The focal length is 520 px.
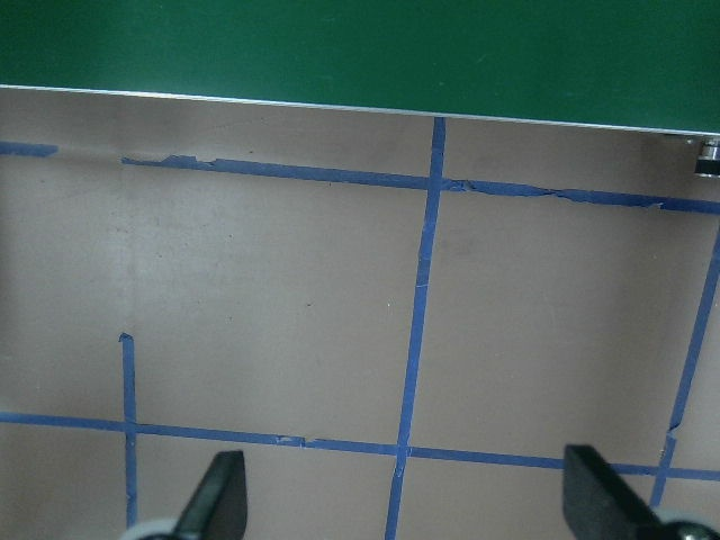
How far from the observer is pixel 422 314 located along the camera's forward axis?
1.446ft

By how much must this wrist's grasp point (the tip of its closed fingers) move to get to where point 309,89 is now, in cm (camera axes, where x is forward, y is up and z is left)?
(17.2, 17.3, 4.7)

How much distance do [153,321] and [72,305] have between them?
0.070 metres

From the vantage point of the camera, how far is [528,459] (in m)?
0.469

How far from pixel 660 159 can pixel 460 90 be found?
19.2 cm

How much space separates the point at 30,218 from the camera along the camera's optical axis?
428mm

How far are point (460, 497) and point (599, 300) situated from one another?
21.8cm

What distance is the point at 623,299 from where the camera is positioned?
0.435m

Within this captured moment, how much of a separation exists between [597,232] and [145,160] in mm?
370

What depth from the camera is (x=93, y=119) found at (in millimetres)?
410

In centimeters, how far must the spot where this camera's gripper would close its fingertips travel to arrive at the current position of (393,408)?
30.8

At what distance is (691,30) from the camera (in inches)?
12.67

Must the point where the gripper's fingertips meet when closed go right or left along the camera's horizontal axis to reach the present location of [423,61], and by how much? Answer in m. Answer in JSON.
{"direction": "right", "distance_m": 0.025}

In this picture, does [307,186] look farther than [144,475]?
No

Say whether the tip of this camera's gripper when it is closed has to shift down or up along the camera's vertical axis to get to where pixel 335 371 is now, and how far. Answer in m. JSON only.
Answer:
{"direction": "down", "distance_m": 0.032}

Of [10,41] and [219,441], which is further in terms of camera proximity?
[219,441]

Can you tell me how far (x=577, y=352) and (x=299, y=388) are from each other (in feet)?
0.796

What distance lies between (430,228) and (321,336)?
0.131 meters

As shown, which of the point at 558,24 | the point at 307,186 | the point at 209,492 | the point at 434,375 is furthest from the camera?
the point at 434,375

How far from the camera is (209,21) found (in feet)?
1.068

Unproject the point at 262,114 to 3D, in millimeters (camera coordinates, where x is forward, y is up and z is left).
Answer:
(406, 119, 81)

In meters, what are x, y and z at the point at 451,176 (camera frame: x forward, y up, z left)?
(0.415, 0.072, -0.068)

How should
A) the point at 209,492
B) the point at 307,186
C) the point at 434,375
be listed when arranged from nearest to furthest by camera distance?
the point at 209,492, the point at 307,186, the point at 434,375

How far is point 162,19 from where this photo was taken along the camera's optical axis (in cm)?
32.6

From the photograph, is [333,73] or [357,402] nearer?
[333,73]

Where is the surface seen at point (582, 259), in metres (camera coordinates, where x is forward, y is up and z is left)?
(0.428, 0.006, -0.177)

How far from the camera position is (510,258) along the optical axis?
429mm
